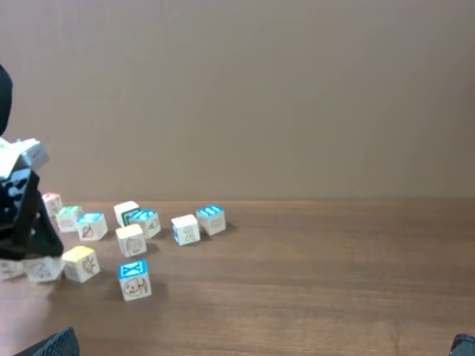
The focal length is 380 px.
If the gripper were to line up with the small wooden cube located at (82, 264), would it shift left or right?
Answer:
Left
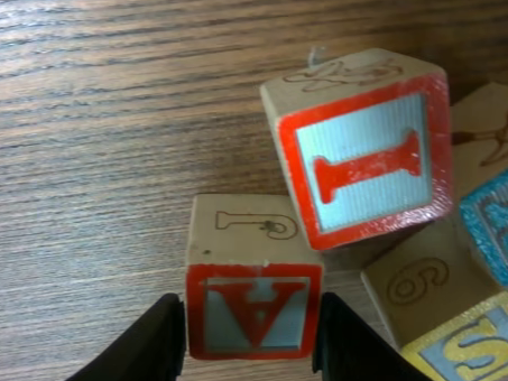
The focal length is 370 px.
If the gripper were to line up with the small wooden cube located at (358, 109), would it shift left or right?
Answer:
Right
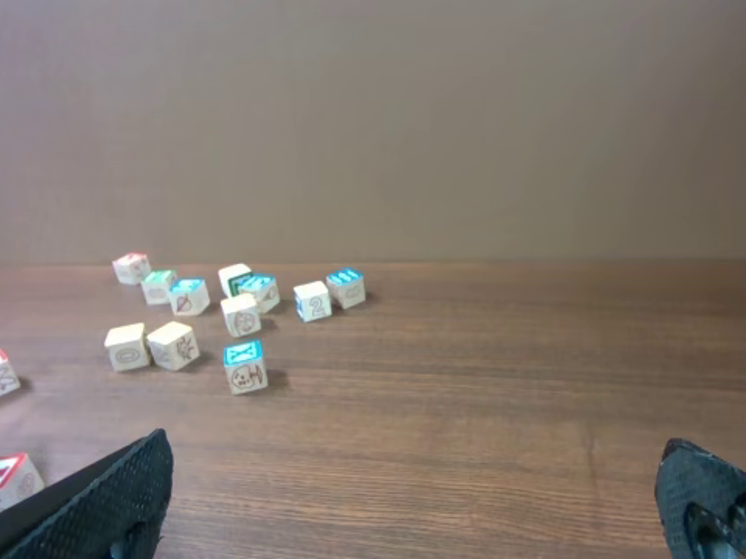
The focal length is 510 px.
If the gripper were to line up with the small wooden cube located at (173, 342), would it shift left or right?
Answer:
Left
